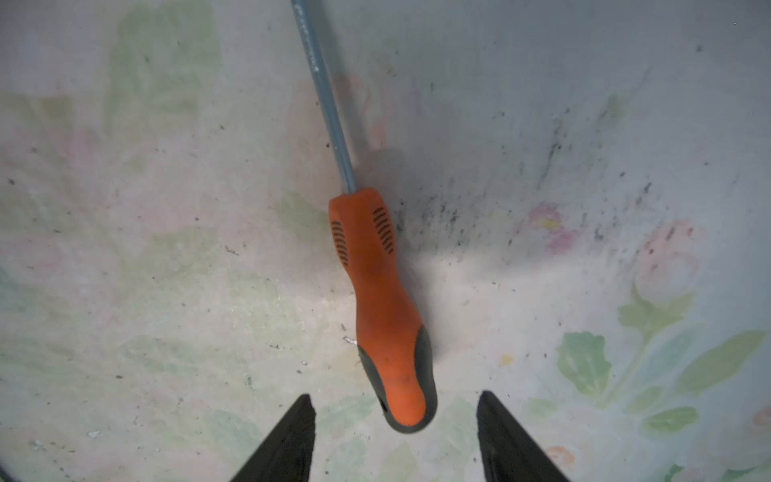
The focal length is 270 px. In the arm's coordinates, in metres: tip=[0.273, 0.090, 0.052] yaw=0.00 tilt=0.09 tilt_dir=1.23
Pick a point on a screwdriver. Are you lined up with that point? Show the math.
Screwdriver: pixel (380, 300)
Spot straight below the gripper: (388, 376)
Offset right in the image ≈ -0.003 m
Offset up in the image ≈ 0.028 m
Image right, in the arm's axes = (cos(yaw), sin(yaw)) = (cos(0.00), sin(0.00)) = (1.000, 0.000)
Image up, in the arm's axes = (-sin(yaw), cos(yaw)) = (0.000, 1.000)
Move = offset right · image right + offset up · image up = -0.003 · (1.000, 0.000) + 0.028 · (0.000, 1.000) = (-0.003, 0.028) m
Goal = tip + move = (0.273, 0.090) + (-0.003, 0.028) = (0.270, 0.118) m
Length of the move = √((-0.003)² + 0.028²) = 0.028 m
Lined up (within 0.02 m)? 0.028 ≥ 0.02, so no
